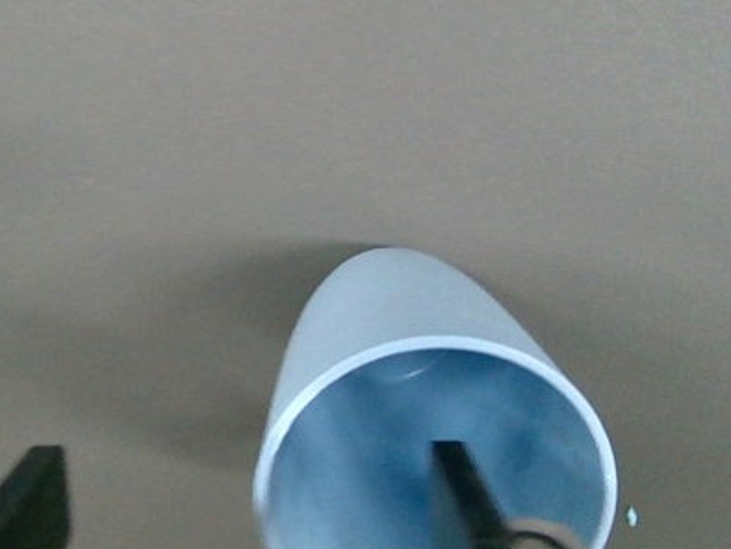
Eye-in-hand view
Measure the straight-line distance from the spot at column 12, row 8 to the spot at column 321, row 230.
[A] 60 centimeters [B] 132 centimeters [C] 12 centimeters [D] 27 centimeters
C

Where along the depth axis is the spot at column 12, row 8, counting from the camera?
[A] 11 centimeters [B] 22 centimeters [C] 85 centimeters [D] 43 centimeters
B

Between the spot at column 321, row 86 and the spot at column 514, row 525, which is at greater depth?
[A] the spot at column 321, row 86 [B] the spot at column 514, row 525
A

